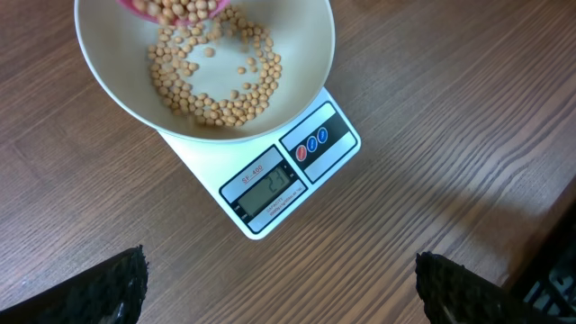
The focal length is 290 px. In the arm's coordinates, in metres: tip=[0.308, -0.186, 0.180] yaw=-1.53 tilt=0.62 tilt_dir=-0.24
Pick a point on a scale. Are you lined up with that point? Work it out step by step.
Scale: at (261, 175)
Spot straight below the gripper: (249, 225)
Gap right in the picture ≈ 0.009 m
Gap up in the picture ≈ 0.047 m
Picture right, in the arm's axes = (cos(yaw), sin(yaw)) = (cos(-1.53), sin(-1.53)) = (0.041, -0.999)
Picture up, in the arm's axes = (-sin(yaw), cos(yaw)) = (0.999, 0.041)
Move = gap right · picture right + gap up · picture up = 0.009 · (0.041, -0.999) + 0.047 · (0.999, 0.041) = (0.047, -0.007) m
Target = tip + move = (0.308, -0.186) + (0.047, -0.007) = (0.355, -0.193) m
Length of the move = √(0.047² + (-0.007)²) = 0.048 m
Lined up (within 0.02 m)? 0.048 ≥ 0.02, so no
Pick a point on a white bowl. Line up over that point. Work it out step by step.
White bowl: at (117, 35)
Spot straight below the gripper: (249, 225)
Gap right in the picture ≈ -0.101 m
Gap up in the picture ≈ 0.137 m
Picture right, in the arm's axes = (cos(yaw), sin(yaw)) = (cos(-1.53), sin(-1.53)) = (0.041, -0.999)
Picture up, in the arm's axes = (-sin(yaw), cos(yaw)) = (0.999, 0.041)
Move = gap right · picture right + gap up · picture up = -0.101 · (0.041, -0.999) + 0.137 · (0.999, 0.041) = (0.133, 0.107) m
Target = tip + move = (0.308, -0.186) + (0.133, 0.107) = (0.441, -0.079) m
Length of the move = √(0.133² + 0.107²) = 0.171 m
Lined up to begin with (within 0.02 m)? 0.171 ≥ 0.02, so no
